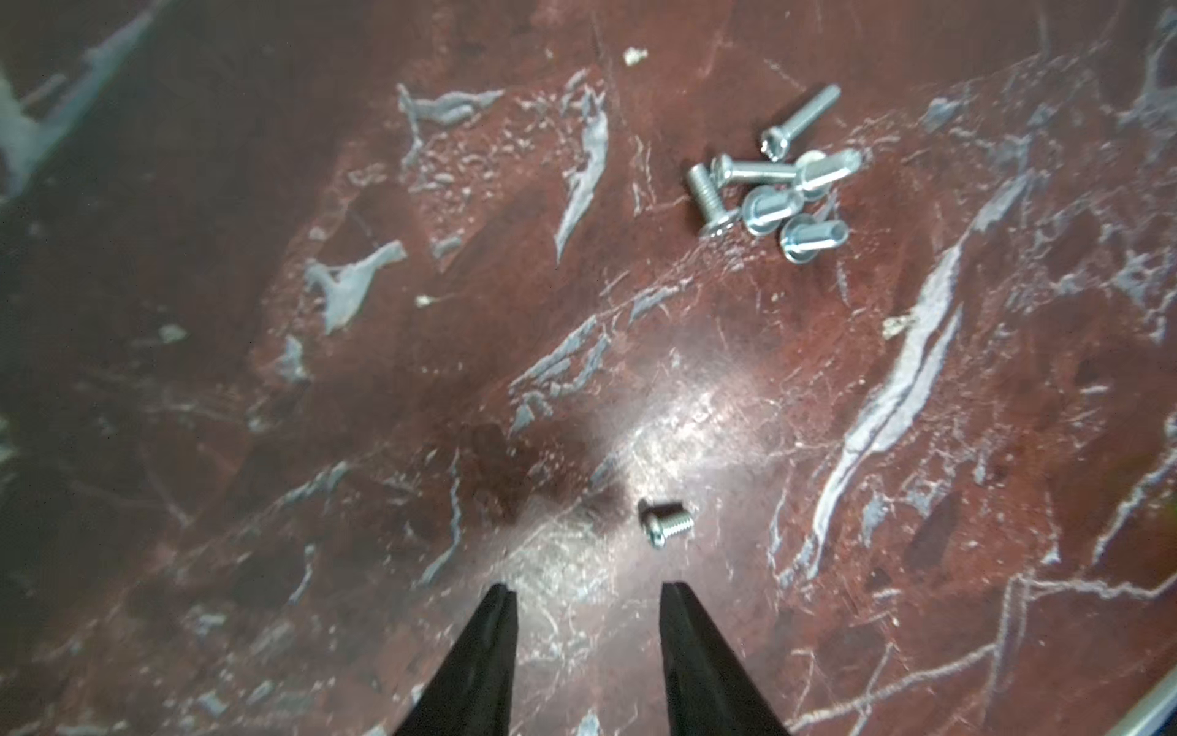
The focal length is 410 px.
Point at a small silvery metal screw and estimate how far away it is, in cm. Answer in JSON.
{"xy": [778, 136], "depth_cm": 10.1}
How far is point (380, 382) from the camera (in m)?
0.103
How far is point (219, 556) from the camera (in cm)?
10.4
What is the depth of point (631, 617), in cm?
12.5
